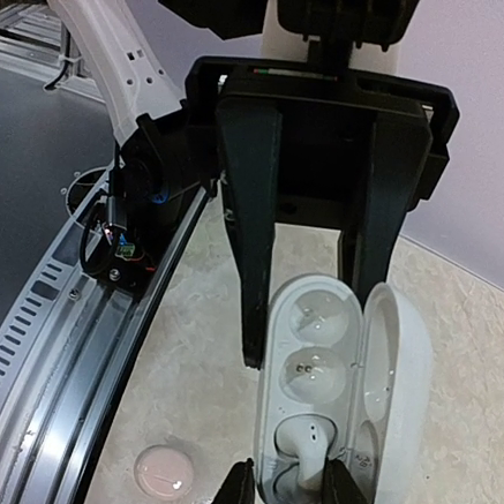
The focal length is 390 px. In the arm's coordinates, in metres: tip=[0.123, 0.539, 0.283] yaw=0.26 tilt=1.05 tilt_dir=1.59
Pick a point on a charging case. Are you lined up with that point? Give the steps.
Charging case: at (310, 369)
Where the gripper would land if it went straight down: (288, 477)
Gap right in the image ≈ 0.001 m
Gap up in the image ≈ 0.027 m
Image right, in the arm's axes = (cos(yaw), sin(yaw)) = (cos(0.26), sin(0.26)) = (0.966, 0.257)
Image up, in the arm's axes = (-sin(yaw), cos(yaw)) = (-0.257, 0.966)
Move = gap right * image right + gap up * image up = 0.001 * (0.966, 0.257) + 0.027 * (-0.257, 0.966) = (-0.006, 0.026) m
New position = tip + move = (0.123, 0.539) + (-0.006, 0.026) = (0.117, 0.565) m
Distance to move = sqrt((-0.006)^2 + 0.026^2) = 0.027 m
Lined up (within 0.02 m)? 0.027 >= 0.02, so no
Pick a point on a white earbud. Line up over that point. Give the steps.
White earbud: at (305, 444)
Where the gripper would land if it went straight down: (288, 477)
Gap right in the image ≈ 0.001 m
Gap up in the image ≈ 0.008 m
Image right, in the arm's axes = (cos(yaw), sin(yaw)) = (cos(0.26), sin(0.26)) = (0.966, 0.257)
Image up, in the arm's axes = (-sin(yaw), cos(yaw)) = (-0.257, 0.966)
Move = gap right * image right + gap up * image up = 0.001 * (0.966, 0.257) + 0.008 * (-0.257, 0.966) = (-0.001, 0.008) m
New position = tip + move = (0.123, 0.539) + (-0.001, 0.008) = (0.122, 0.547) m
Distance to move = sqrt((-0.001)^2 + 0.008^2) = 0.008 m
Lined up already (within 0.02 m)? 0.008 < 0.02, so yes
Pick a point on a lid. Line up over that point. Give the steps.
Lid: at (403, 369)
Where the gripper would land if it went straight down: (288, 477)
Gap right in the image ≈ 0.011 m
Gap up in the image ≈ 0.019 m
Image right, in the arm's axes = (cos(yaw), sin(yaw)) = (cos(0.26), sin(0.26)) = (0.966, 0.257)
Image up, in the arm's axes = (-sin(yaw), cos(yaw)) = (-0.257, 0.966)
Move = gap right * image right + gap up * image up = 0.011 * (0.966, 0.257) + 0.019 * (-0.257, 0.966) = (0.006, 0.021) m
New position = tip + move = (0.123, 0.539) + (0.006, 0.021) = (0.129, 0.560) m
Distance to move = sqrt(0.006^2 + 0.021^2) = 0.022 m
Lined up already (within 0.02 m)? 0.022 >= 0.02, so no
